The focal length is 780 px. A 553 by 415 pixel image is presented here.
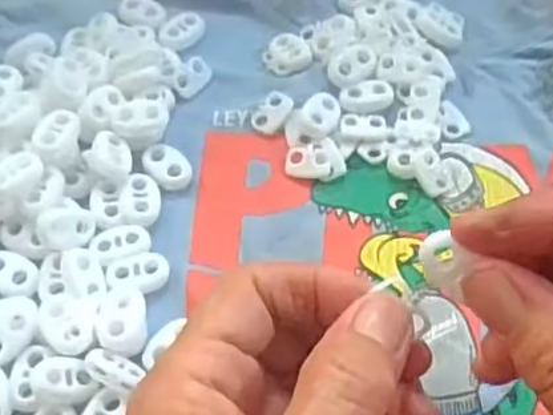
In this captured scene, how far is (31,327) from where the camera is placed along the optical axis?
26.5 centimetres

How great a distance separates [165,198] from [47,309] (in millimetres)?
62

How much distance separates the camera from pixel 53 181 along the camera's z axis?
0.971 ft

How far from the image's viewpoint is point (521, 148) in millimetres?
317

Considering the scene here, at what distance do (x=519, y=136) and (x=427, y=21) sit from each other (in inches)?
2.57

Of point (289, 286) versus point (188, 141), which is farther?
point (188, 141)

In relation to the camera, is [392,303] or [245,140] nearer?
[392,303]

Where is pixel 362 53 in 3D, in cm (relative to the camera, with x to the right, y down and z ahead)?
(3.6, -6.4, 32.9)

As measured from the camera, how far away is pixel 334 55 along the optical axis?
329 millimetres

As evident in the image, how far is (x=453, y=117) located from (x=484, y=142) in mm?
16

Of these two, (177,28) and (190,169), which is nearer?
(190,169)

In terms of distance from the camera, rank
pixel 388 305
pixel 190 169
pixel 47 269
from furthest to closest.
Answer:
pixel 190 169, pixel 47 269, pixel 388 305

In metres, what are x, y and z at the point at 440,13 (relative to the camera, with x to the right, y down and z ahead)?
(0.073, -0.086, 0.348)

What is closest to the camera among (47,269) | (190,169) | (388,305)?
(388,305)

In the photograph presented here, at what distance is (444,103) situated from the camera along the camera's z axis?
32.8 cm

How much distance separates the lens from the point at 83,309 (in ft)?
0.876

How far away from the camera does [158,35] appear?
0.342 m

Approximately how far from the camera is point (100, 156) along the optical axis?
298mm

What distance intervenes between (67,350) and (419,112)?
165 millimetres

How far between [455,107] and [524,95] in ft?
0.100

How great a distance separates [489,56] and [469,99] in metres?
0.025

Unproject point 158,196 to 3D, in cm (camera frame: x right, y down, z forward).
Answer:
(-4.5, -0.4, 30.1)

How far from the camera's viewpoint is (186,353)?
8.05 inches
